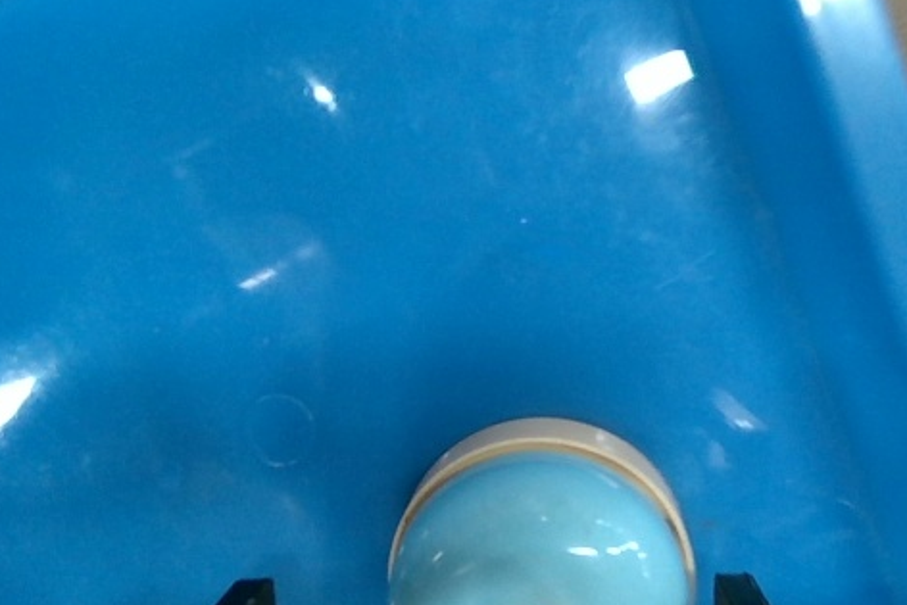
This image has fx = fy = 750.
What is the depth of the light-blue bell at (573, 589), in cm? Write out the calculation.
Real size ~ 5.9 cm
Edges: (389, 589), (694, 589)
Size in the image = 694 - 389 = 305 px
Depth = focal length * real size / size in the image = 750 * 5.9 / 305 = 14.5 cm
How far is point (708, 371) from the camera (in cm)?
16.1
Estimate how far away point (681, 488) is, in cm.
16.5
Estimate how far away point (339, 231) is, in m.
0.161
